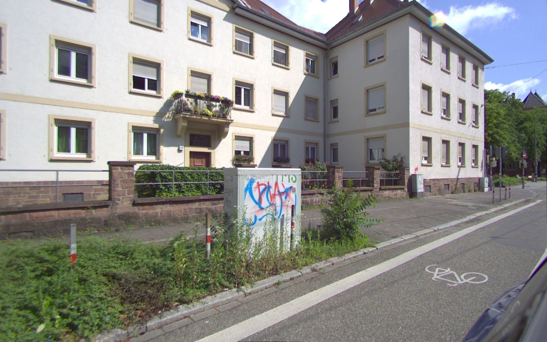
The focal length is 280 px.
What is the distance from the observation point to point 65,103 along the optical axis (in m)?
11.2

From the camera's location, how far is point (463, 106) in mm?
20486

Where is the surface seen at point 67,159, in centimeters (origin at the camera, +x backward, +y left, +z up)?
(-1117, 798, 30)

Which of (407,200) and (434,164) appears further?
(434,164)

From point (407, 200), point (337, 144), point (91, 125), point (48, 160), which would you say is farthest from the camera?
point (337, 144)

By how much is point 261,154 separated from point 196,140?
402 cm

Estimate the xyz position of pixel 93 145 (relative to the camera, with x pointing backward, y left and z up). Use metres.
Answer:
(-11.72, 7.33, 0.89)

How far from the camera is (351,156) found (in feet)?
61.3

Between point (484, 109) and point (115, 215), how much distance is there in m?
32.7

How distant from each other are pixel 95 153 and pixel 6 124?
287 cm

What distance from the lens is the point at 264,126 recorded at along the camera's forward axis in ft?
55.6

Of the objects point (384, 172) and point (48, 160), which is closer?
point (48, 160)

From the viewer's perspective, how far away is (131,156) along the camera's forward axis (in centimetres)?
1256

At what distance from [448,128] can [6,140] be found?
74.8 feet

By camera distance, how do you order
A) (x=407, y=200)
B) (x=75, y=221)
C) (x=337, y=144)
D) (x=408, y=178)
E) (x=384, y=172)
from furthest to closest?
(x=337, y=144) > (x=384, y=172) > (x=408, y=178) > (x=407, y=200) > (x=75, y=221)

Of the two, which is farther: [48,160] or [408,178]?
[408,178]

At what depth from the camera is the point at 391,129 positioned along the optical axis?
54.1 feet

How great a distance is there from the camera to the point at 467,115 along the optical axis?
803 inches

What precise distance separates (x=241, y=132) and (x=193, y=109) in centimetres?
309

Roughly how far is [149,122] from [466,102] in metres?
21.3

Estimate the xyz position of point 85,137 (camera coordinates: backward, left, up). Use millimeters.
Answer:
(-11808, 7705, 1205)

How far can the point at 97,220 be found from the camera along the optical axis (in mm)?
6570

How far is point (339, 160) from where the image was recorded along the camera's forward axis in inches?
769
